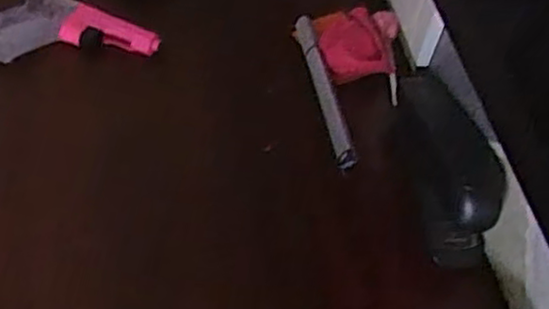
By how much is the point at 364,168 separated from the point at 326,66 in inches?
3.40

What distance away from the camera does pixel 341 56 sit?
0.484 m

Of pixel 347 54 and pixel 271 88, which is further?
pixel 271 88

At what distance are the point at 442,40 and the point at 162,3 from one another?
0.270 meters

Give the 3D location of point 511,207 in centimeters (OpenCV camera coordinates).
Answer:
(12.8, 2.9, 38.9)

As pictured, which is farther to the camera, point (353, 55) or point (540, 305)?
point (353, 55)

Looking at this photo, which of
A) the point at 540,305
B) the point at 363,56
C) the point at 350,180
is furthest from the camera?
the point at 350,180

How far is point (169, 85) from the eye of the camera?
565 mm

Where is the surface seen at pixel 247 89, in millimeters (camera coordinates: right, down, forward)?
(-21, -49, 548)

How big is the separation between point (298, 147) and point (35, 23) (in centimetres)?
22.9

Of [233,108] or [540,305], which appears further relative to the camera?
[233,108]

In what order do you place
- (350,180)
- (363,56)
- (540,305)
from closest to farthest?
1. (540,305)
2. (363,56)
3. (350,180)

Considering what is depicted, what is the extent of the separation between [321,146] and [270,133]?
3.8 centimetres

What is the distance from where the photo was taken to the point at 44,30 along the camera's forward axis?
21.99 inches

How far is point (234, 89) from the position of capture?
1.812 ft

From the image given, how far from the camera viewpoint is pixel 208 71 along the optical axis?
1.859ft

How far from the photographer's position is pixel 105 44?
0.566 meters

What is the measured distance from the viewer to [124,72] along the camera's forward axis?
1.852 ft

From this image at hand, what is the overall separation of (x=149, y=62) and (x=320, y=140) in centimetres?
15.8

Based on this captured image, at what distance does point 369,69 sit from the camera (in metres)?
0.488

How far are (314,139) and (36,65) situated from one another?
0.735ft

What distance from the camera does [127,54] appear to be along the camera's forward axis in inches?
22.45

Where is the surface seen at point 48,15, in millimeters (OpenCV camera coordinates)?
(-179, -110, 566)
